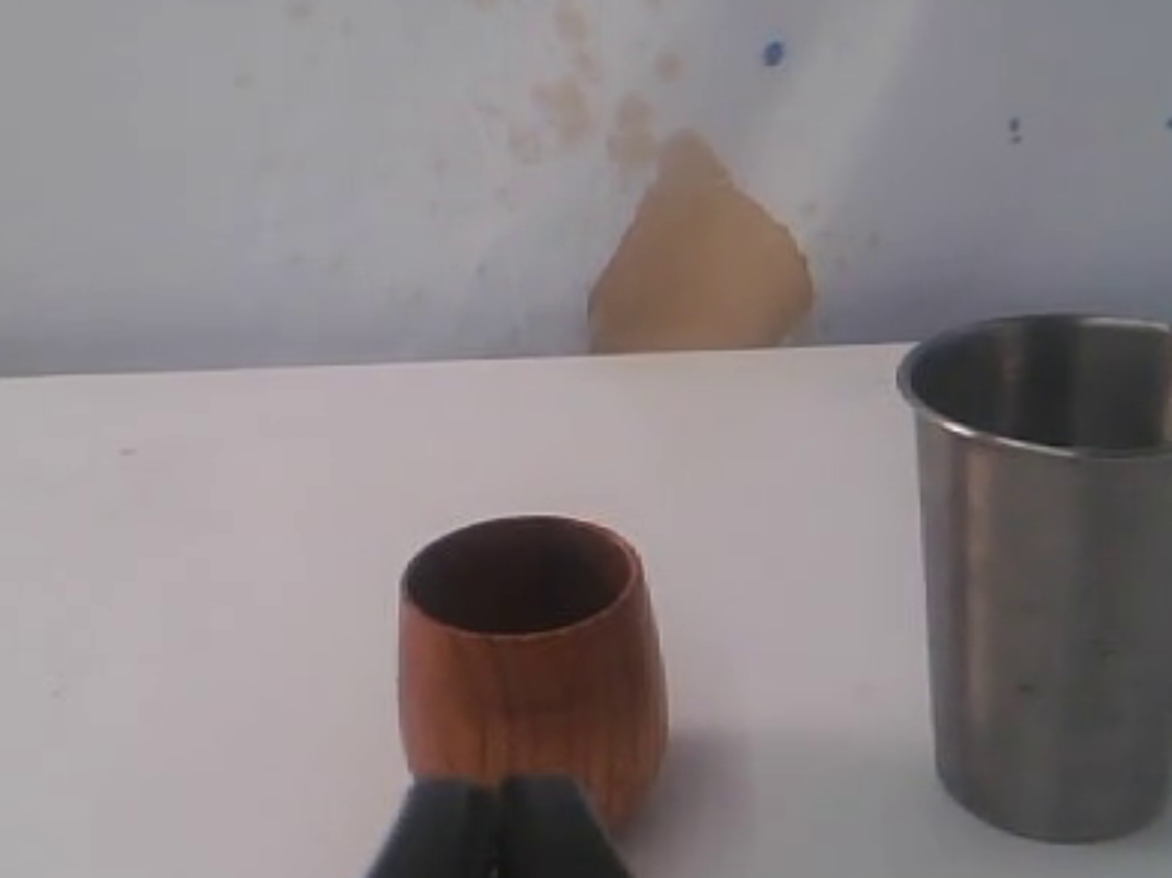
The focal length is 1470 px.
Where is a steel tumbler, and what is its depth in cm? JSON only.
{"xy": [1089, 582], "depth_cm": 35.2}
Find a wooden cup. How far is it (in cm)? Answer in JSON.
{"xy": [532, 672], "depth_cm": 38.3}
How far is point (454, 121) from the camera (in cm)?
74.7
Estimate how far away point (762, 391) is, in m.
0.709
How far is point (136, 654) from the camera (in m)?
0.535
